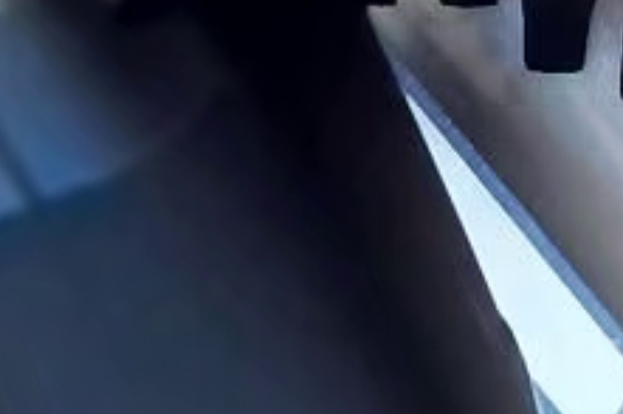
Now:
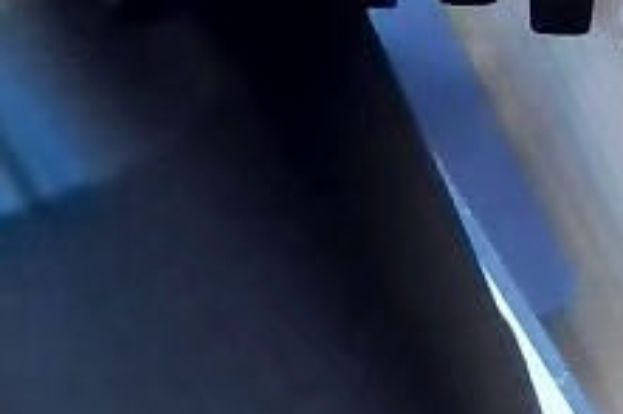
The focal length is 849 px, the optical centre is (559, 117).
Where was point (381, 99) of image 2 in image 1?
on the gripper
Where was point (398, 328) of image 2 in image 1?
on the gripper
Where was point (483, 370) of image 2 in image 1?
on the gripper
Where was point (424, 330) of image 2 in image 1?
on the gripper
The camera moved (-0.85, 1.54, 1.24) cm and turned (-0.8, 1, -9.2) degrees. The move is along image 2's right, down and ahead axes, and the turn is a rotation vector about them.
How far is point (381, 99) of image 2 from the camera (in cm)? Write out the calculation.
Match in image 1: it moves with the camera, so can't triangulate
Depth by eye ≈ 6.0 cm
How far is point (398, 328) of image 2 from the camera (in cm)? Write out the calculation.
Match in image 1: it moves with the camera, so can't triangulate
Depth by eye ≈ 5.8 cm
